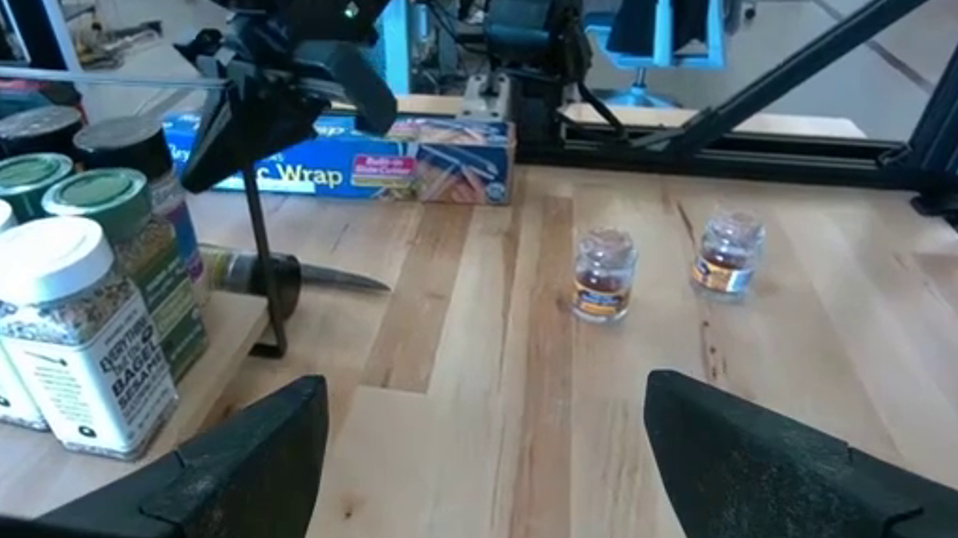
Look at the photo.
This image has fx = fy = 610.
If this photo were mirrored left to right, would the dark lid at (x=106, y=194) end up on the left half?

No.

Could a small leftward step, from the camera's view, help line the gripper up with the dark lid?

Yes.

